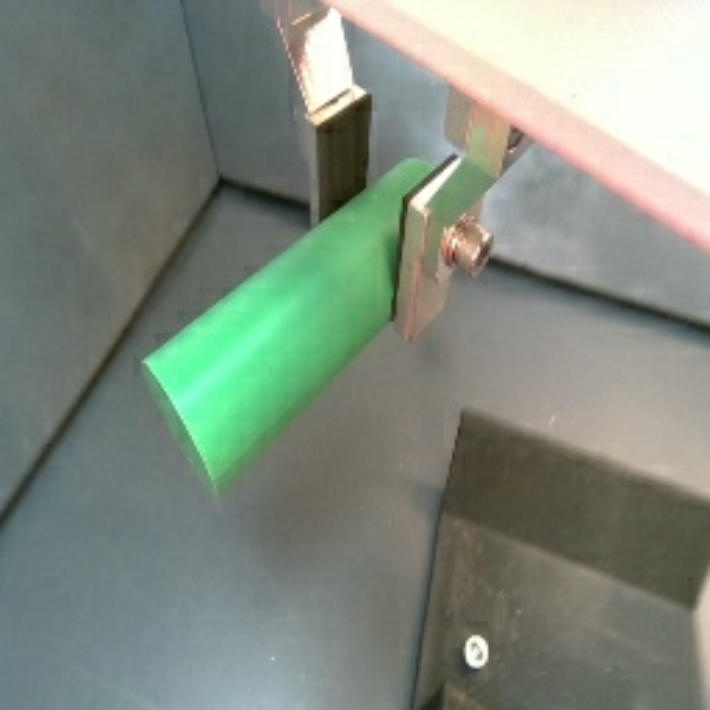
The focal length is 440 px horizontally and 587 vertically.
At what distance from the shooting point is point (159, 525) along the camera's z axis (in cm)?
21.8

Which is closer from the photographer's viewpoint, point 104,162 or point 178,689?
point 178,689

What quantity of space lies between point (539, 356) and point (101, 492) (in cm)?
26.1

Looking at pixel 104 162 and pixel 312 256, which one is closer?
pixel 312 256

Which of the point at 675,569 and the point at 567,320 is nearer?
the point at 675,569

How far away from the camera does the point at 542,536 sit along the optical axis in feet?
0.69

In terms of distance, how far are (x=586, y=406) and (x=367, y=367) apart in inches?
5.20

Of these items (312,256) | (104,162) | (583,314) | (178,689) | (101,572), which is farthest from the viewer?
(583,314)

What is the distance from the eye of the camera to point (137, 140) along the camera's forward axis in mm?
289

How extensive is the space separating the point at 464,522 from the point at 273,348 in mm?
138

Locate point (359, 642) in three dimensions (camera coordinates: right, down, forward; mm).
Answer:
(6, 96, 195)

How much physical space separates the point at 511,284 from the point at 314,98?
210 mm

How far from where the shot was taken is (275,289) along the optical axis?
12.9cm

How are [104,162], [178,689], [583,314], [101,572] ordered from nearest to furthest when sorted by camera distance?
[178,689]
[101,572]
[104,162]
[583,314]

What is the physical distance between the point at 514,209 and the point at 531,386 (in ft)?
0.31

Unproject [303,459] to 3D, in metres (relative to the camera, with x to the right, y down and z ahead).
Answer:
(-0.023, 0.041, 0.237)

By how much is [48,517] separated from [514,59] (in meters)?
0.25

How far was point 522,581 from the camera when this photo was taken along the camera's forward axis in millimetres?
203

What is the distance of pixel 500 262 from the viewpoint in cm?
30.3

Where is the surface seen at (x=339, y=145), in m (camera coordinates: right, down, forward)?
(-0.002, -0.054, 0.147)

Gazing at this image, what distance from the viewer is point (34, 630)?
0.19 meters

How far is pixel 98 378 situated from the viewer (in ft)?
0.85

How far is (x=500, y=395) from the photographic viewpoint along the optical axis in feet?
0.85
